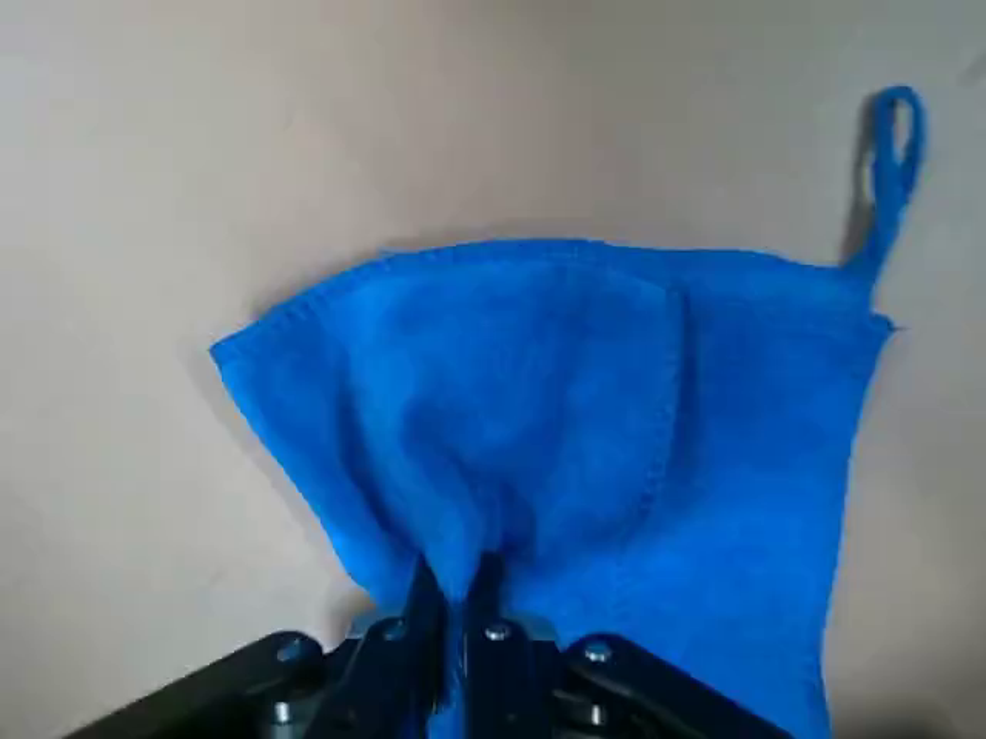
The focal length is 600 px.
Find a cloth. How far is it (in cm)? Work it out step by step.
Pixel: (553, 401)
Edges: (258, 319), (861, 414)
Span in pixels = sqrt((861 - 258)**2 + (414 - 319)**2) = 610 px
Real span ~ 16.4 cm
Distance = focal length * real span / span in pixels = 600 * 16.4 / 610 = 16.1 cm
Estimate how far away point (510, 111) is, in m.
0.150
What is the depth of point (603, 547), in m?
0.152
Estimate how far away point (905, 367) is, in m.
0.160
